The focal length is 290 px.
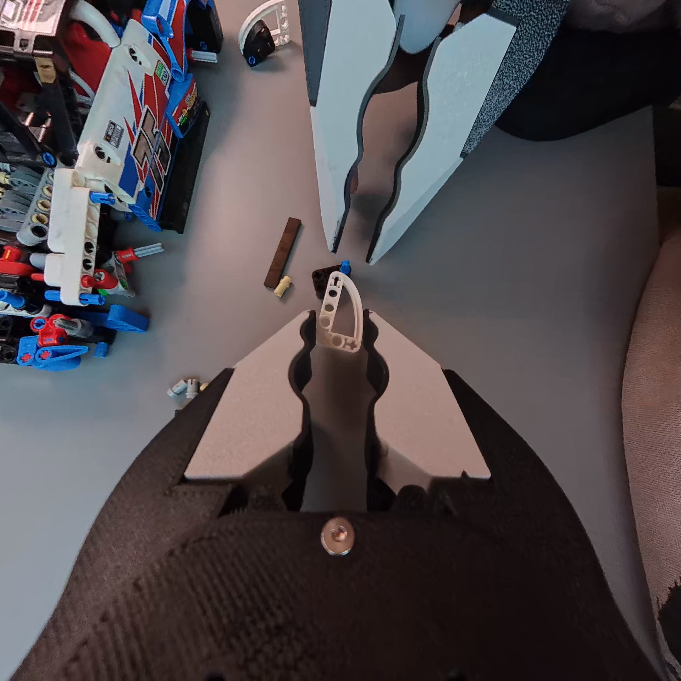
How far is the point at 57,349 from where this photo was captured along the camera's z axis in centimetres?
13.4

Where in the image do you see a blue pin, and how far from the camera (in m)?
[345, 266], 0.164 m

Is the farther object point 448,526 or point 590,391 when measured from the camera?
point 590,391

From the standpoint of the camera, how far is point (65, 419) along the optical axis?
14.8 centimetres

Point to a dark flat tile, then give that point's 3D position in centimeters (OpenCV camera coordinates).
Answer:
(283,252), at (-3.5, -5.3, 17.3)

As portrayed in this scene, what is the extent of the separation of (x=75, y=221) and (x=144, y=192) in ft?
0.13

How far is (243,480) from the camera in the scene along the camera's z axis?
0.206 feet

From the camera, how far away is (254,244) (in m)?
0.18

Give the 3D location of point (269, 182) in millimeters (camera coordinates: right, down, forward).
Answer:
(-47, -104, 188)

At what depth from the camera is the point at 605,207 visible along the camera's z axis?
0.19 metres

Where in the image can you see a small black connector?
(324,282)

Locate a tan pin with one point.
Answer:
(283,285)

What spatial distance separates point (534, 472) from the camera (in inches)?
2.55

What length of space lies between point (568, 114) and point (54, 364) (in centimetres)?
33.8

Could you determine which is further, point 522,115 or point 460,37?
point 522,115

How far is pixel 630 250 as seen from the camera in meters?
0.18

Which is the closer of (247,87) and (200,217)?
(200,217)

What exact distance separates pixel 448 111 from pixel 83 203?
16.6 centimetres

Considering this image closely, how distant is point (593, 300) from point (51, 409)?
0.31 metres

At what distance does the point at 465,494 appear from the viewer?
0.199 ft

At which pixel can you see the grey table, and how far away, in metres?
(479,294), 0.175 metres

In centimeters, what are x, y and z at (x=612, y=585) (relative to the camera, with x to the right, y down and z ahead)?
(13.2, 11.9, 13.9)
